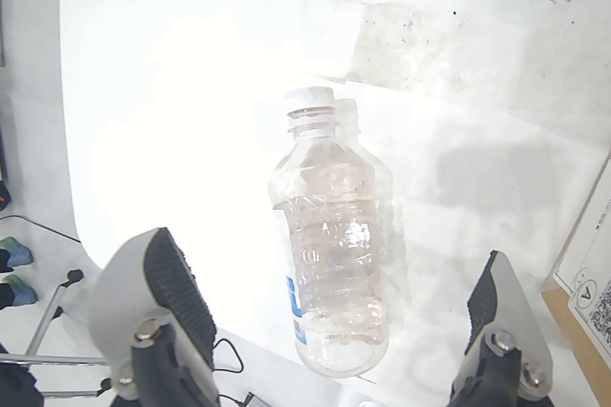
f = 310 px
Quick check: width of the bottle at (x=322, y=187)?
0.058 m
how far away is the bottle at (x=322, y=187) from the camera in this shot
0.169 m
